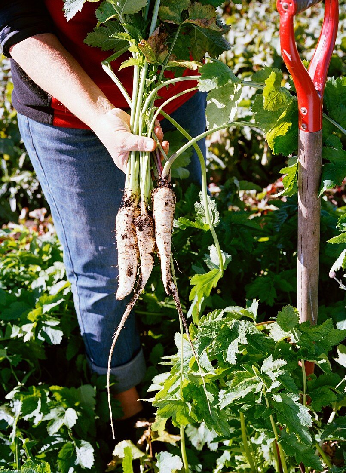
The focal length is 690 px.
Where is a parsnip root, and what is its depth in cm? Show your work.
Pixel: (114, 342)
Endpoints: (114, 437), (139, 281)
Span in the image = √((139 − 114)² + (437 − 281)²) = 158 px
Actual span ≈ 32.2 cm
Depth = focal length × actual span / span in the image = 690 × 32.2 / 158 = 140.6 cm
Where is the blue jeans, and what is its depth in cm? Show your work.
Pixel: (93, 227)
Endpoints: (86, 130), (114, 391)
Span in the image = √((114 − 86)² + (391 − 130)²) = 262 px
Actual span ≈ 61.2 cm
Depth = focal length × actual span / span in the image = 690 × 61.2 / 262 = 161.2 cm
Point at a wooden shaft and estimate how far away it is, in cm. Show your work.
Pixel: (308, 223)
Endpoints: (305, 321), (309, 133)
Span in the image = √((309 − 305)² + (321 − 133)²) = 188 px
Actual span ≈ 36.3 cm
Depth = focal length × actual span / span in the image = 690 × 36.3 / 188 = 133.2 cm
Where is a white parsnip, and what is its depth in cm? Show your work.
Pixel: (164, 228)
Endpoints: (162, 186), (167, 293)
Span in the image = √((167 − 162)² + (293 − 186)²) = 107 px
Actual span ≈ 20.9 cm
Depth = focal length × actual span / span in the image = 690 × 20.9 / 107 = 134.8 cm
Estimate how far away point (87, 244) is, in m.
1.607
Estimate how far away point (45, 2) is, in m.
1.382
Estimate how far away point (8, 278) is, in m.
1.999
